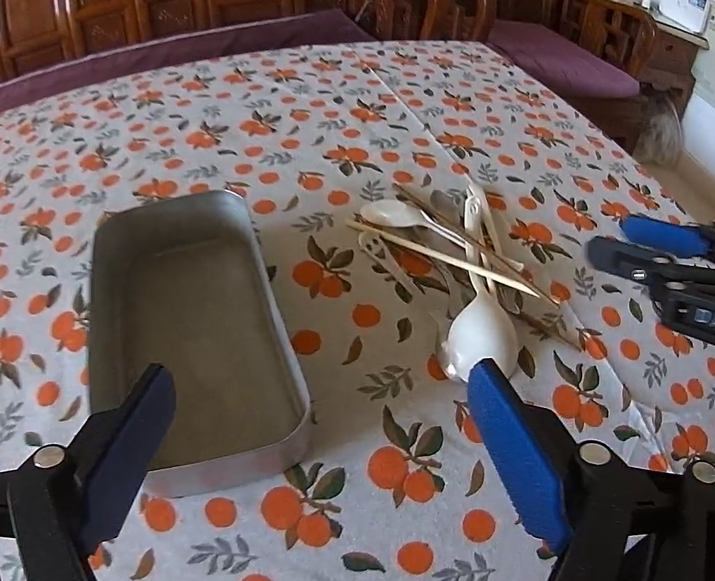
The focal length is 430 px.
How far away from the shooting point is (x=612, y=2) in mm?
1008

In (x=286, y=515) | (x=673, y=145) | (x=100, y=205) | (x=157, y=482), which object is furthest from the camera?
(x=673, y=145)

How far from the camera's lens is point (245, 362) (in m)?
0.285

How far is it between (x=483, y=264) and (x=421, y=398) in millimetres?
128

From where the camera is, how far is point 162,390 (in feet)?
0.345

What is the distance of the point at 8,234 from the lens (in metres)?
0.341

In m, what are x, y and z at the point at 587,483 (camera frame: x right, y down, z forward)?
(0.045, 0.038, 0.070)

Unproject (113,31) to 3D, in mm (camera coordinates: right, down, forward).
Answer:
(-720, -764, 966)

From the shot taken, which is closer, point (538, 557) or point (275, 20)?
point (538, 557)

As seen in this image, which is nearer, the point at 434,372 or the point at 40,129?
the point at 434,372

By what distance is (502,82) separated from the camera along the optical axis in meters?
0.622

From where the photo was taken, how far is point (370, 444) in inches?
10.07

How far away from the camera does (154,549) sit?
198mm

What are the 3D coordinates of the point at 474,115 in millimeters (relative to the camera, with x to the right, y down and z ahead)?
(161, -230, 531)

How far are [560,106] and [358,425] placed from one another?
0.585 metres

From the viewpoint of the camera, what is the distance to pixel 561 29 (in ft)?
4.208

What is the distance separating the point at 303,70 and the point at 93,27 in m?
0.893

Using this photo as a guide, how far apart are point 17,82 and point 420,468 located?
1.393 m

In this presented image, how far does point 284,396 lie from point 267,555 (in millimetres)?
104

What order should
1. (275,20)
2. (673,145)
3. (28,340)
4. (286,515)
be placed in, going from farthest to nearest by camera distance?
(673,145) > (275,20) > (28,340) > (286,515)

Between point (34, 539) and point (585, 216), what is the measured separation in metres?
0.484

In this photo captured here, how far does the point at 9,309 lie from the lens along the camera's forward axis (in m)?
0.287

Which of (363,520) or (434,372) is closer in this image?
(363,520)
